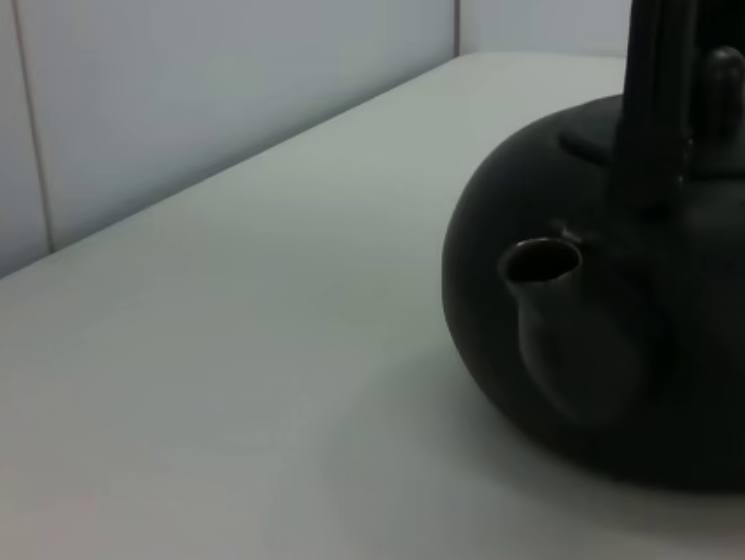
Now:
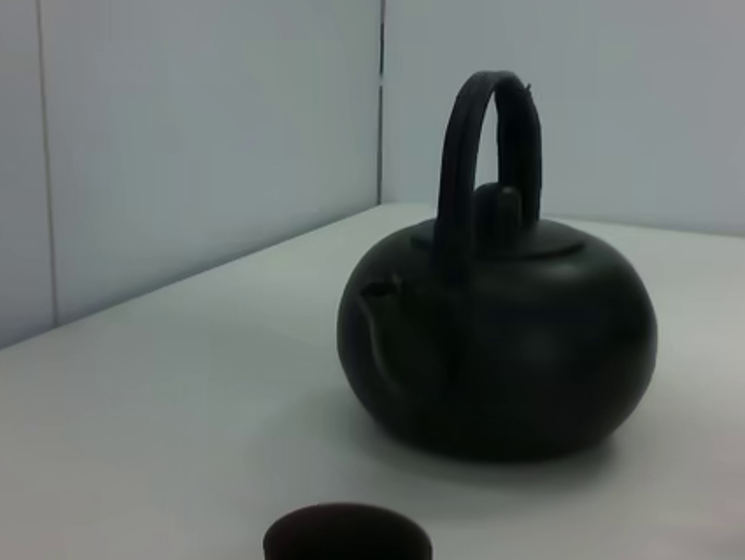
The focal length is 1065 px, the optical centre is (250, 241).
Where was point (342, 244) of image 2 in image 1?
[415, 116]
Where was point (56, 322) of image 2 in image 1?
[52, 244]
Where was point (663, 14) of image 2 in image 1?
out of view
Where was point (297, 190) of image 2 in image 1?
[355, 47]
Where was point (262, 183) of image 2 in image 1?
[310, 42]
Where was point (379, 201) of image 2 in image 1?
[457, 52]
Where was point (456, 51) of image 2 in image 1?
out of view
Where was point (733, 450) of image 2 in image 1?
out of view
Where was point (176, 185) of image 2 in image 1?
[199, 52]
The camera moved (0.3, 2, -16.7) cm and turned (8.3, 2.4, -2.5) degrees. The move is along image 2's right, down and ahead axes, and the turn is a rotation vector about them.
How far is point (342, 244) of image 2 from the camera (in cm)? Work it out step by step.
In image 1: (415, 116)
Lens distortion: small
With the camera's turn undone = (415, 116) rotated by (-8.3, -2.4, 2.5) degrees = (371, 277)
Disparity in y = 277 − 244 = 33 px
Pixels from centre = 277 − 241 = 36 px
Depth = (focal length × move down − pixels from centre × move ahead) ÷ disparity = (1065 × 2 − 36 × (-16.7)) ÷ 33 = (2130 − (-601.2)) ÷ 33 = 2731.2 ÷ 33 = 82.8 cm
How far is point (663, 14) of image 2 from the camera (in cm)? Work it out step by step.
In image 1: out of view, so can't triangulate
Depth ≈ 82.4 cm
